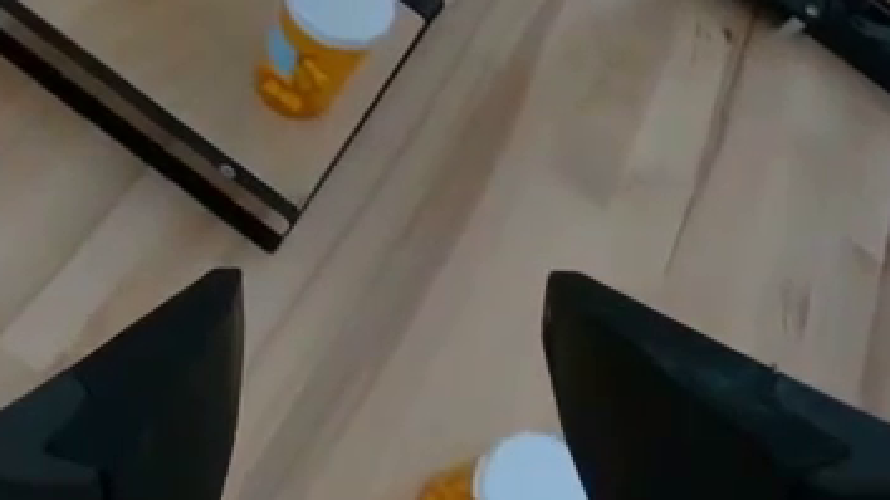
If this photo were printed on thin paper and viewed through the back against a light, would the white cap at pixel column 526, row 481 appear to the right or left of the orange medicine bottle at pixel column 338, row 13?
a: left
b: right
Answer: a
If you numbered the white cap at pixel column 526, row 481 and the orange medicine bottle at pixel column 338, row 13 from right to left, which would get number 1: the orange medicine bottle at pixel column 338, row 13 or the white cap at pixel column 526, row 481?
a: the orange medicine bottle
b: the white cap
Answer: b
